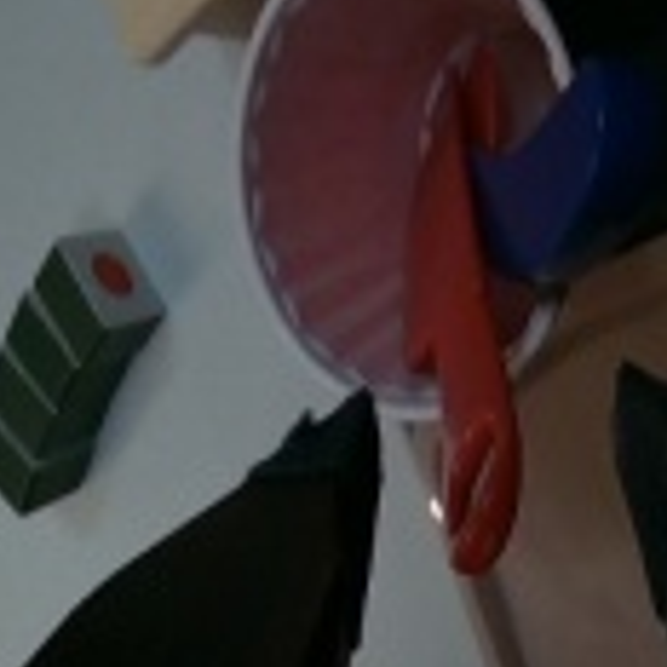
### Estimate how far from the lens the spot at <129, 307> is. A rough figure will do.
39 centimetres.

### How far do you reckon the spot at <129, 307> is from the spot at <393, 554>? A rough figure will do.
13 centimetres.

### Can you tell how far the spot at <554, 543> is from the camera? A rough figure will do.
33 centimetres.

